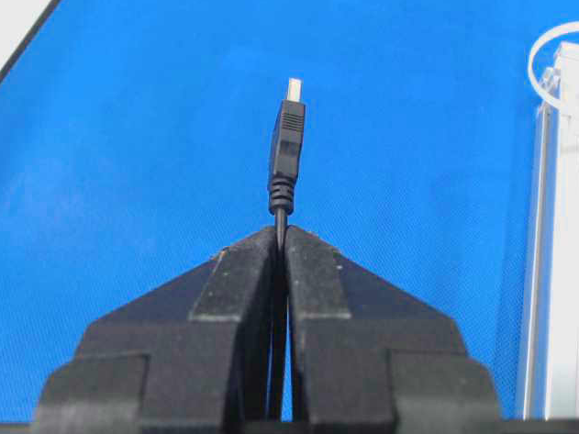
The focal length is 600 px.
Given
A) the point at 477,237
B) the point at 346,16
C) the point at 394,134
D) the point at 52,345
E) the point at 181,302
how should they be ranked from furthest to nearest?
the point at 346,16
the point at 394,134
the point at 477,237
the point at 52,345
the point at 181,302

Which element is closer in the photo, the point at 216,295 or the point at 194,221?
the point at 216,295

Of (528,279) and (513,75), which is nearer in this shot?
(528,279)

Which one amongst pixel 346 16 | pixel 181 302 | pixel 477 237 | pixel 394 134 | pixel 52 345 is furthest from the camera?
pixel 346 16

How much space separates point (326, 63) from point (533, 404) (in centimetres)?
19.1

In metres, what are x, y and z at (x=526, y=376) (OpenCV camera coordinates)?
(0.090, 0.061, 0.227)

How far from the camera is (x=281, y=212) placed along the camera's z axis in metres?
0.160

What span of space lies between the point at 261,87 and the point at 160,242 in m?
0.099

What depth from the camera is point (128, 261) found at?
0.832ft

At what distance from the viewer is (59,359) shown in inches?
9.12

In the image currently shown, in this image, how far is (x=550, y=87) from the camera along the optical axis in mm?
291

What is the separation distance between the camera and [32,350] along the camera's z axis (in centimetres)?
23.3

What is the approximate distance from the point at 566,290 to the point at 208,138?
17.0 cm

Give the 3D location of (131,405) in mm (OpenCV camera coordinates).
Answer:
(-17, 21, 66)

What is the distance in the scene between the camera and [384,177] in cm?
27.9

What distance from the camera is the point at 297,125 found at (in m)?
0.167

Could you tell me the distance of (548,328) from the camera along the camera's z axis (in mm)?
225

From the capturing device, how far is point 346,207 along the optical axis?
0.886ft

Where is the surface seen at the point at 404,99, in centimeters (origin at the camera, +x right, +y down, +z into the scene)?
(5.8, -6.0, 30.4)

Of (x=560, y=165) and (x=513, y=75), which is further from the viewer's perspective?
(x=513, y=75)

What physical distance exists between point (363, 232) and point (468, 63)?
4.73 inches

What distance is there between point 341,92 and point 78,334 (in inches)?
6.72

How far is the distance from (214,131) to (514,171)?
14.4cm
